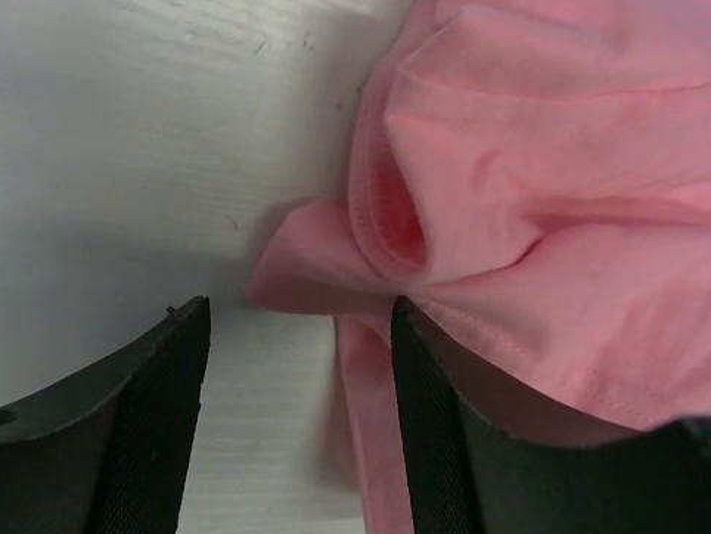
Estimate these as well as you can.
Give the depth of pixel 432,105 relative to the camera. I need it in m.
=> 0.130 metres.
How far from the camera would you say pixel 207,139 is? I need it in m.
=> 0.132 metres.
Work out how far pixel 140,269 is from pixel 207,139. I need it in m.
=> 0.035 metres.
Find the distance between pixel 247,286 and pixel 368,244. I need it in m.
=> 0.035 metres.
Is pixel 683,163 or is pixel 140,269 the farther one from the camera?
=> Pixel 683,163.
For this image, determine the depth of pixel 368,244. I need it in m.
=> 0.137 metres.
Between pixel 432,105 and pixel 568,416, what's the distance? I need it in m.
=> 0.076 metres.
